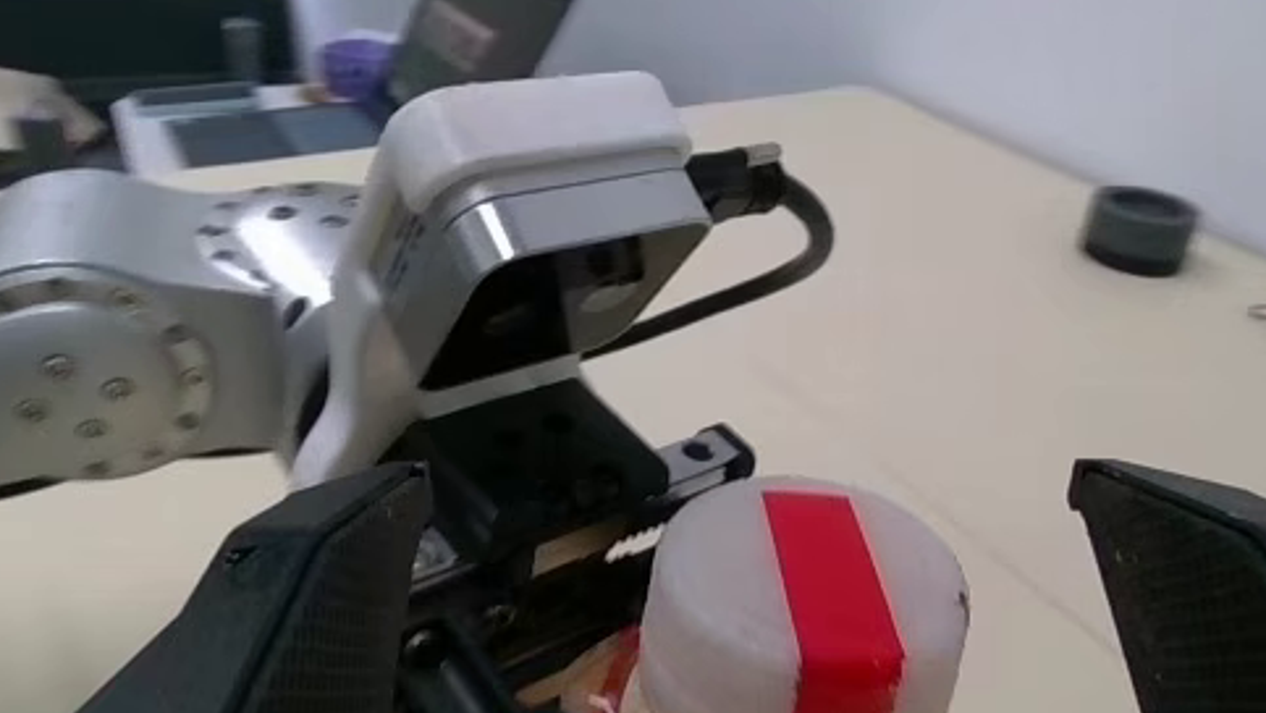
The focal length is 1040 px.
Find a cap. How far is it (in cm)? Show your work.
Location: (803, 617)
Opposite edges: (647, 613), (956, 670)
Size in pixels = √((956 − 647)² + (670 − 613)²) = 314 px
Physical size ≈ 3.6 cm
Depth = focal length × physical size ÷ size in pixels = 1040 × 3.6 ÷ 314 = 11.9 cm
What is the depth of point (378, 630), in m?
0.087
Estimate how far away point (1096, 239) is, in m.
0.646
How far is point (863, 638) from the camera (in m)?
0.110
